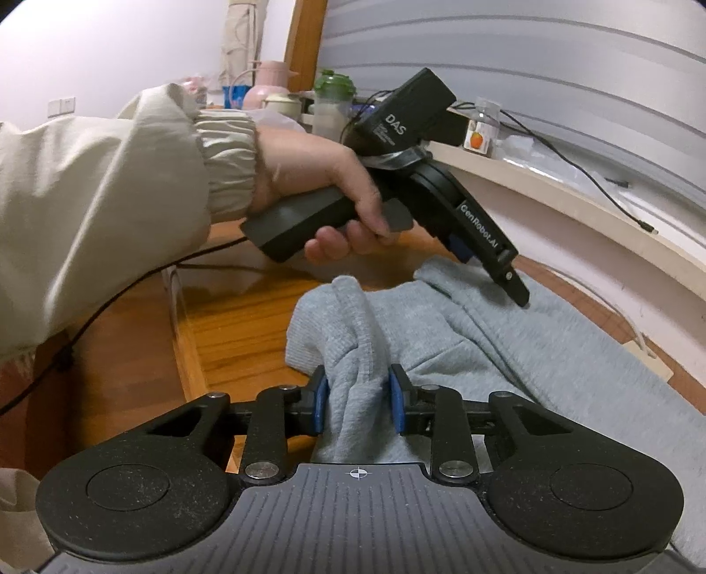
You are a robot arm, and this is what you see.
Query: More than 11 centimeters between the camera and the surface at 415,100? Answer yes or no.
Result: yes
Query: What distance is the surface at 269,414 from the camera at? Report lengths in centimetres. A rough figure will do. Leave out the unit.
Result: 8
Query: Would the surface at 330,30 be more than 50 centimeters from the camera in this shot? Answer yes or no.
Result: yes
Query: I'm wondering how far the surface at 500,142 is from the surface at 585,160. Report lengths in centimetres. A rough figure will do. Leave out the unit.
Result: 15
Query: What distance is the surface at 380,82 from the camera at? Report lengths in centimetres. A rough figure will do. Leave out the unit.
Result: 69
